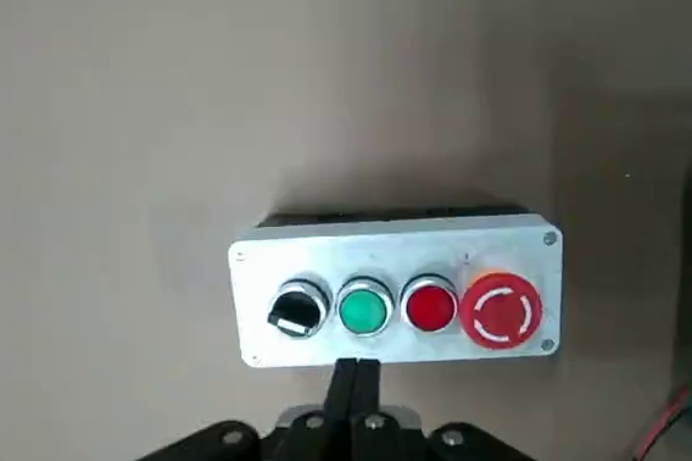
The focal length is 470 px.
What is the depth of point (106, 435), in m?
0.346
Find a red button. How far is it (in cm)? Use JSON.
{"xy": [500, 310], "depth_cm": 22.2}
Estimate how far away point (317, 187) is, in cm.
29.9
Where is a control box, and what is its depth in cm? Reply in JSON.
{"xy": [444, 285], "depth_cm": 23.2}
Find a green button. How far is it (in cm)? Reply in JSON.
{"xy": [362, 310], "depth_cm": 23.3}
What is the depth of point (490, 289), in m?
0.220
